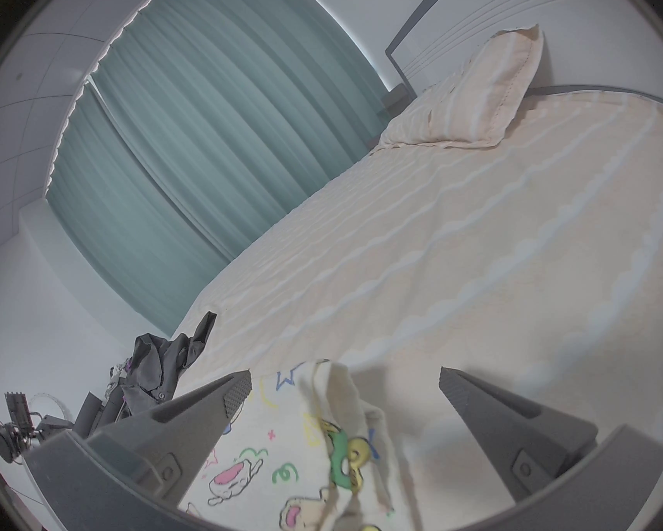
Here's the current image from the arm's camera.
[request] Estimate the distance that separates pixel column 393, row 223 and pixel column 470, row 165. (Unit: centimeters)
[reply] My estimate is 16.3 cm.
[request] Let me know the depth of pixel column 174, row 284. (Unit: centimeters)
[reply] I'd say 170.5 cm.
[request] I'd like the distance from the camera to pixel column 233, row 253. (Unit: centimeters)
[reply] Its depth is about 161.4 cm.
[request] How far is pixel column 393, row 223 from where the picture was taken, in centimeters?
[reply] About 27.4 cm.
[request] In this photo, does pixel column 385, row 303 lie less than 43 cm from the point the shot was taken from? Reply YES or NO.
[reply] YES
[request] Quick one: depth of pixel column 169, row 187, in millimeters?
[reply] That's 1294 mm.
